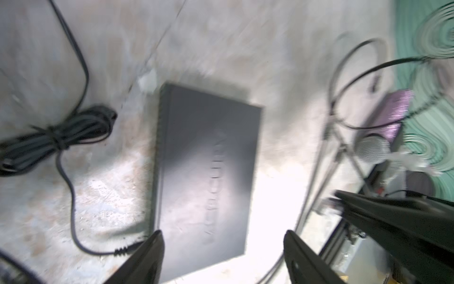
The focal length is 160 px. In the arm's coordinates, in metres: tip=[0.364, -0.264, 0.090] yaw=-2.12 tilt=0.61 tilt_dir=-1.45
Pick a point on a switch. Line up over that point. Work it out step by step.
Switch: pixel (206, 172)
Spot straight below the gripper: (192, 201)
Offset right in the image ≈ 0.014 m
Offset up in the image ≈ 0.024 m
Image right, in the arm's axes = (cos(yaw), sin(yaw)) = (cos(-2.12), sin(-2.12)) = (-0.522, -0.853)
Image up, in the arm's axes = (-sin(yaw), cos(yaw)) = (0.853, -0.522)
Move = offset right · image right + offset up · image up = 0.014 · (-0.522, -0.853) + 0.024 · (0.853, -0.522) = (0.013, -0.024) m
New position = tip + move = (0.364, -0.264) + (0.013, -0.024) = (0.377, -0.288) m
Distance to move = √(0.013² + (-0.024)²) = 0.027 m
Lined up before the move (within 0.02 m)? 0.027 ≥ 0.02, so no
